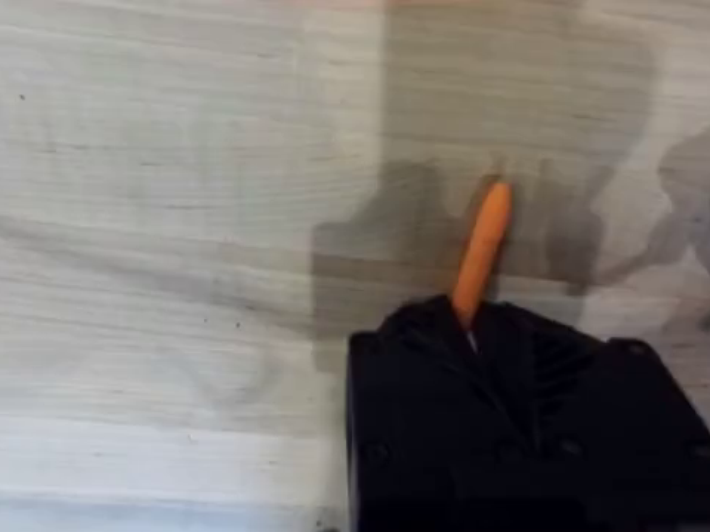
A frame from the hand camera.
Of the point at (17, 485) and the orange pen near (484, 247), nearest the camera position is the orange pen near (484, 247).
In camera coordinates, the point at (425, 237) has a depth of 19.5cm.
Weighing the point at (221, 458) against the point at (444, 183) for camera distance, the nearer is the point at (444, 183).
